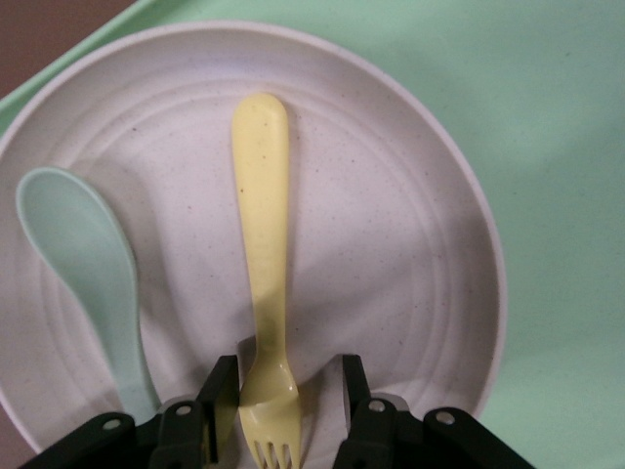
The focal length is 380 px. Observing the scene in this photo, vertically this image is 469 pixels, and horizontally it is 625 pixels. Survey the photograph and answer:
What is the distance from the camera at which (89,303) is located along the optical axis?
14.8 cm

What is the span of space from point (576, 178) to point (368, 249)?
0.276 feet

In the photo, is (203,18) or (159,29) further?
(203,18)

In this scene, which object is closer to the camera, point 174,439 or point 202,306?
point 174,439

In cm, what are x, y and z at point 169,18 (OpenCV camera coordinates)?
(-5.7, -8.6, 14.8)

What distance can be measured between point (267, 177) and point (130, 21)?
7.8cm

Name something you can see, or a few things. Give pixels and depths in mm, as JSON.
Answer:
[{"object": "fork", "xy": [264, 282], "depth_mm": 147}, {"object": "plate", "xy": [411, 255], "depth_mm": 149}, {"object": "grey-green spoon", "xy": [93, 273], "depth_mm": 148}]

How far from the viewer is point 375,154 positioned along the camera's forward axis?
142 millimetres

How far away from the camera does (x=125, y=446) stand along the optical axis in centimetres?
10.4

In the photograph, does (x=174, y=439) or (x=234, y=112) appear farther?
(x=234, y=112)

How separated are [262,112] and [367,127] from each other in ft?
0.127

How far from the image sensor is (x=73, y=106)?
13.5 cm

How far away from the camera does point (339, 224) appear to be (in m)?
0.150

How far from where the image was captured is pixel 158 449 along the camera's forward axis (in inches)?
3.55

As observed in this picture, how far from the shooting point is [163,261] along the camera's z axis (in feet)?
0.517

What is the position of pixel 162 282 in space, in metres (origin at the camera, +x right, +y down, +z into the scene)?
(-0.064, 0.020, 0.159)

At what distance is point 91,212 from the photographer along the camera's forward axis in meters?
0.144

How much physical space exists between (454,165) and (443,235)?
30 mm
